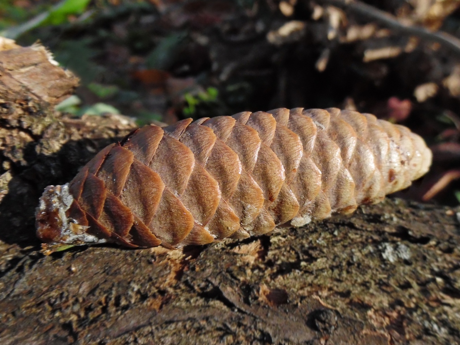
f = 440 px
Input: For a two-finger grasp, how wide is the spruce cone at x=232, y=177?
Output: around 37 mm
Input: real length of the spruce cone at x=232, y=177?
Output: around 120 mm
